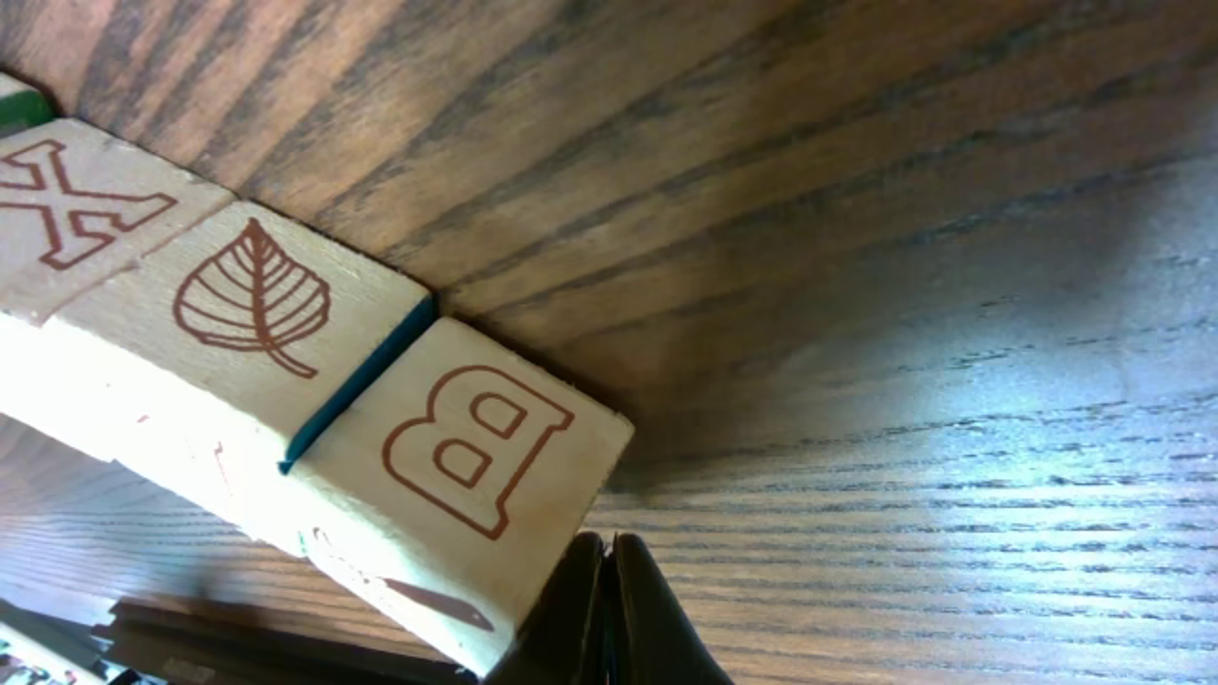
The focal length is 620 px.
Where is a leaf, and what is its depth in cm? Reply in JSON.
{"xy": [252, 303], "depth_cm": 7.9}
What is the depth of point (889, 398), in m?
0.070
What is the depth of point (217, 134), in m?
0.081
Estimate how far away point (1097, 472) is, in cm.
6.7
